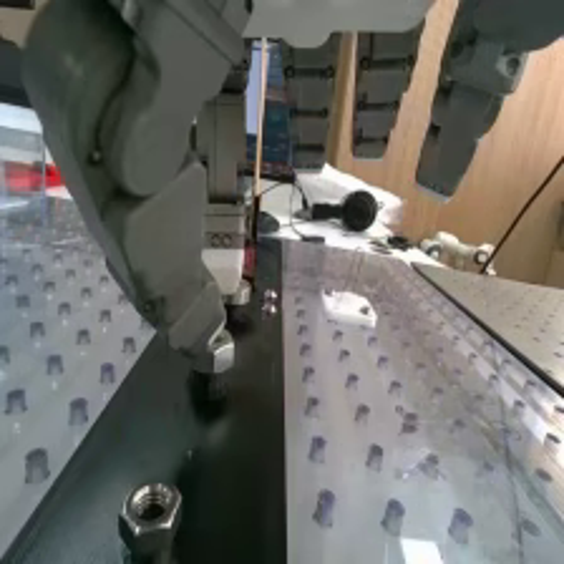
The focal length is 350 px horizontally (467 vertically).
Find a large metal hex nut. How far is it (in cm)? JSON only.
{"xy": [149, 517], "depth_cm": 8.3}
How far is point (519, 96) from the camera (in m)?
2.617
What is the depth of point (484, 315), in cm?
33.0
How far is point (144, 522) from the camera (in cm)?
7.7
